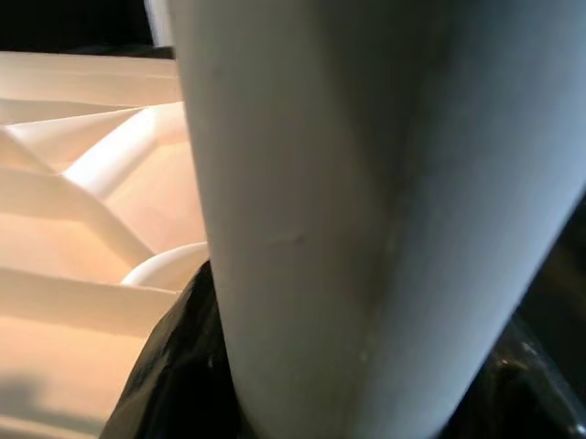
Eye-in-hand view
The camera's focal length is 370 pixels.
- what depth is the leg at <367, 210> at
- 47 millimeters
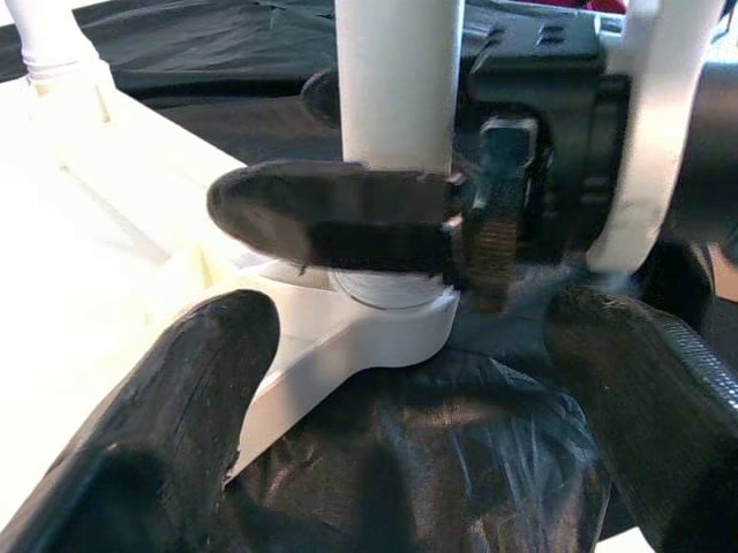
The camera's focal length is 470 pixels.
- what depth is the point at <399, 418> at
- 175 millimeters
